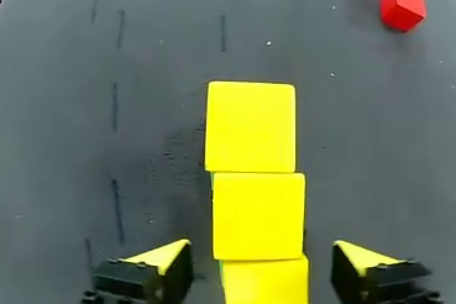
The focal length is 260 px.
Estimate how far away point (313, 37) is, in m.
0.186
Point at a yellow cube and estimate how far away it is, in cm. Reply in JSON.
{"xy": [251, 116], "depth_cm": 8.6}
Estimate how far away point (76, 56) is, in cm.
16.8
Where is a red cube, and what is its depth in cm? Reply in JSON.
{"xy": [402, 0], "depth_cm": 16.4}
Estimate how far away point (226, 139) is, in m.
0.085
